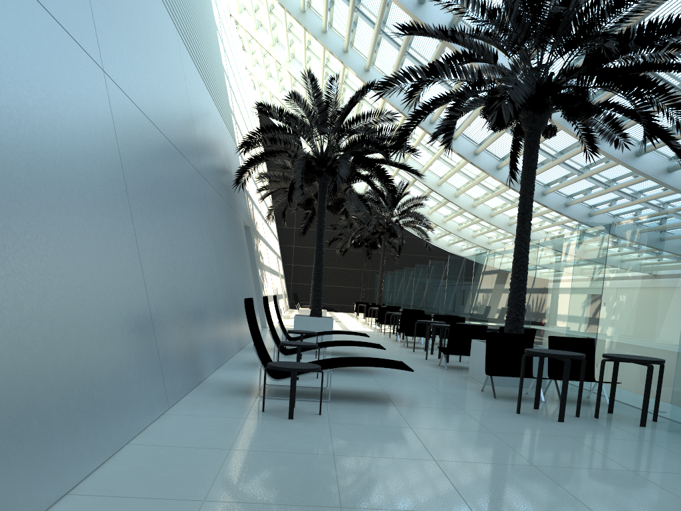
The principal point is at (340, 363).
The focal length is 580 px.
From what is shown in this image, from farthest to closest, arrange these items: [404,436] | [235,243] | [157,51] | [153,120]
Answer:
1. [235,243]
2. [157,51]
3. [153,120]
4. [404,436]

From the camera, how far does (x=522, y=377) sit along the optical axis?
6897mm

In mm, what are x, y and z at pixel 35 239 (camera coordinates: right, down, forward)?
(-1857, -752, 3530)

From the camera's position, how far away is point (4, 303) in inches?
121

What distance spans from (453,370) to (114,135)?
7251mm

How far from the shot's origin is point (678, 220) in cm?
734

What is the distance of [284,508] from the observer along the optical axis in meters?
3.44

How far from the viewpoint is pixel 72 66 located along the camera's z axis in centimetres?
463

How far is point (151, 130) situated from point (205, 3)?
11057 millimetres

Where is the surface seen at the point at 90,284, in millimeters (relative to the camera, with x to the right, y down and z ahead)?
(-1853, -585, 4292)

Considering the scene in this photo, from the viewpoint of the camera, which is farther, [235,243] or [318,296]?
[318,296]

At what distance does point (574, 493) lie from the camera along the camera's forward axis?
161 inches

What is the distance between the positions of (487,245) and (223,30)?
60.9 ft

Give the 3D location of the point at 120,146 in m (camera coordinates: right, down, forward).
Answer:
(-2.13, -2.10, 5.61)

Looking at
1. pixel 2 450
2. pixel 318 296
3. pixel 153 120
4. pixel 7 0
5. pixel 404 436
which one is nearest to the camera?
pixel 2 450

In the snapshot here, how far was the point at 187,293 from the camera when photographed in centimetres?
761

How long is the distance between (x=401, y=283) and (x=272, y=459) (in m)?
25.1

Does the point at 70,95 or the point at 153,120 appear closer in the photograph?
the point at 70,95

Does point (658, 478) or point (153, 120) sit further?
point (153, 120)

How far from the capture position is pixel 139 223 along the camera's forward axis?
589 cm

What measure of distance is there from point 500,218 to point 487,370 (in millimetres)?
20513

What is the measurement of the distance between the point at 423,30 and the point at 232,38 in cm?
1862

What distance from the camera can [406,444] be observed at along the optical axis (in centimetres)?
512
